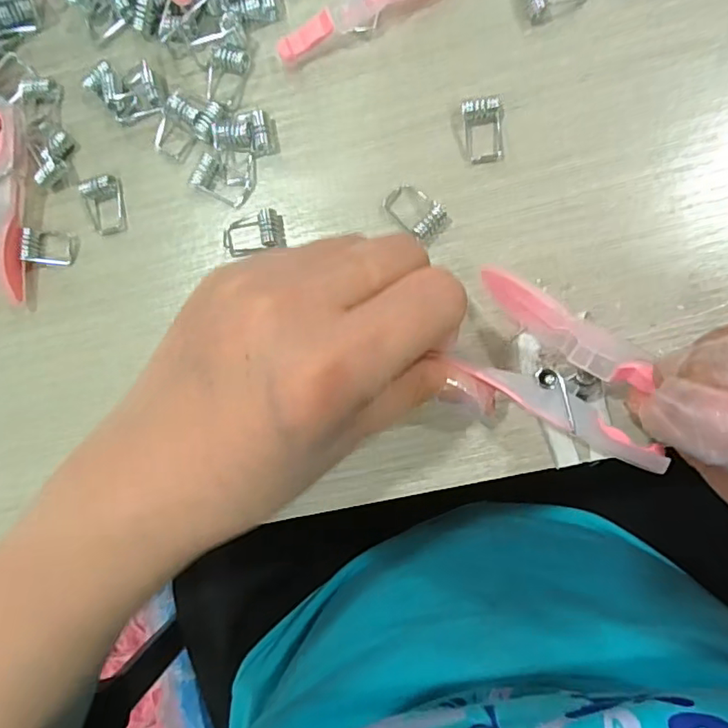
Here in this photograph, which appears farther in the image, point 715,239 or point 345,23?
point 345,23

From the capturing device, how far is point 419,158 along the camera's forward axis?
0.689 feet

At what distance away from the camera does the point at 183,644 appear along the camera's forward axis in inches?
19.82

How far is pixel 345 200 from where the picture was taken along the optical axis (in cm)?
21.3

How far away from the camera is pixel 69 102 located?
23.4 cm

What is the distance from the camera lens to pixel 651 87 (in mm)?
198

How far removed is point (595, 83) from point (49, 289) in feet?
0.756

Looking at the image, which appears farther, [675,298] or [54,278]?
[54,278]

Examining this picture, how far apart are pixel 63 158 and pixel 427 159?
150mm

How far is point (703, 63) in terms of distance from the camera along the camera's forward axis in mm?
195

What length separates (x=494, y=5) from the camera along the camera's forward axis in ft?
0.684

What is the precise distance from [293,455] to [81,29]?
0.214 m

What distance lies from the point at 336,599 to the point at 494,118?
27.2 cm

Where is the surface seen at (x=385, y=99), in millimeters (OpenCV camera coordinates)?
(8, -103, 214)

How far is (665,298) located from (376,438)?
0.115m

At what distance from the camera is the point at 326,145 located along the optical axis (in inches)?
8.54

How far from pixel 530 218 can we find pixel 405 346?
94mm

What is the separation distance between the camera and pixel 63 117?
232 mm

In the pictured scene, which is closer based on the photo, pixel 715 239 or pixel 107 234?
pixel 715 239

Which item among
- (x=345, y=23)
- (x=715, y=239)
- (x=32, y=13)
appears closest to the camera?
(x=715, y=239)

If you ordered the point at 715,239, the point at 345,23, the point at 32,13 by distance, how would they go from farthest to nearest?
the point at 32,13
the point at 345,23
the point at 715,239

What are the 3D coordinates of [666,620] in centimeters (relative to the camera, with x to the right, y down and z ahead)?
(14.4, 12.2, 26.1)

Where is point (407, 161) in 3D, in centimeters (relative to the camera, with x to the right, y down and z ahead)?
(1.7, -7.8, 21.1)
